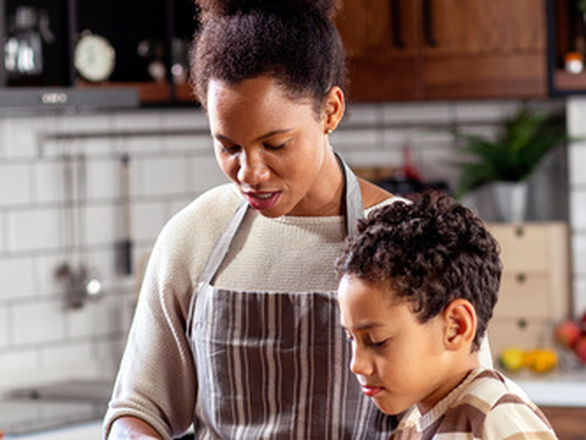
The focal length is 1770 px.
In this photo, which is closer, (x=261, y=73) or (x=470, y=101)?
(x=261, y=73)

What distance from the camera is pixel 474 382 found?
7.71 ft

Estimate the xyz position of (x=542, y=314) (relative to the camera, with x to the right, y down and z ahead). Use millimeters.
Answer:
(722, 272, 5080)

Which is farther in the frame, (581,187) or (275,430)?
(581,187)

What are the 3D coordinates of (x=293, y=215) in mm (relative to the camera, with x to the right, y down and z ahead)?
(0, -7, 2663)

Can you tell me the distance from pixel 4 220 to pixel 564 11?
1683mm

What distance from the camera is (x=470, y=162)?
17.8 ft

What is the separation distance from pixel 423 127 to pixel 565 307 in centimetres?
77

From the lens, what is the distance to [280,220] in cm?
268

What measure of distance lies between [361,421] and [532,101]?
292 cm

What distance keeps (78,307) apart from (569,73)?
5.07 ft

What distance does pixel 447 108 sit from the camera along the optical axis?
552 cm

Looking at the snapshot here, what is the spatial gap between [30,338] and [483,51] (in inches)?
59.7

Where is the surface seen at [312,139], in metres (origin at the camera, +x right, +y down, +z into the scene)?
(0.03, -0.11, 2.49)

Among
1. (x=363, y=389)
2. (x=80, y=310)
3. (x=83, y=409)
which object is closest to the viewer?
(x=363, y=389)

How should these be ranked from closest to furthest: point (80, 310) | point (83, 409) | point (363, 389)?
point (363, 389)
point (83, 409)
point (80, 310)

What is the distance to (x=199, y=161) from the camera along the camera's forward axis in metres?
5.54

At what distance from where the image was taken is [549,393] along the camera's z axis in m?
4.66

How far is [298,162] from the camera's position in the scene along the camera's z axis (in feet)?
8.09

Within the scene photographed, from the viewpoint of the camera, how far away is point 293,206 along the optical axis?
2.52m

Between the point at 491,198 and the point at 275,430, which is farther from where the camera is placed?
the point at 491,198

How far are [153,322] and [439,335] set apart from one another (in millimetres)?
561

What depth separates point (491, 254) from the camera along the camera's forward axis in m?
2.36
